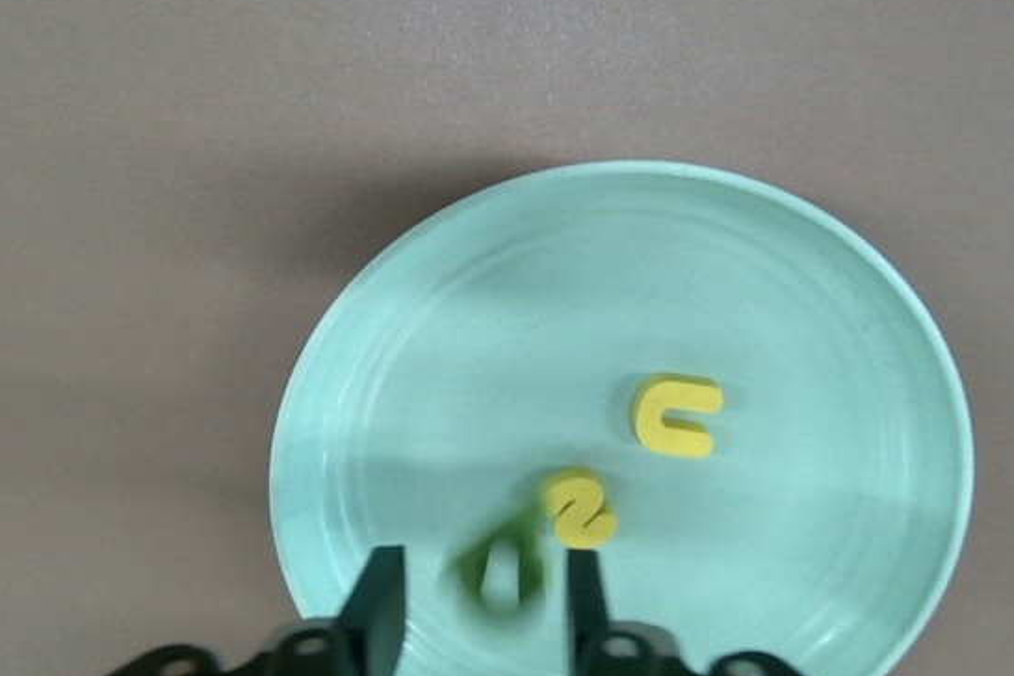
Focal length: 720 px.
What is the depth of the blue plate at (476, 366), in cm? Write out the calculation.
Actual size ≈ 19.2 cm
Edges: (275, 529), (959, 380)
Size in pixels = √((959 − 275)² + (529 − 380)²) = 700 px
Depth = focal length × actual size / size in pixels = 720 × 19.2 / 700 = 19.7 cm
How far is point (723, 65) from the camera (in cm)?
19.4
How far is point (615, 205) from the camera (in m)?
0.193
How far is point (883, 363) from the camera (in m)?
0.202
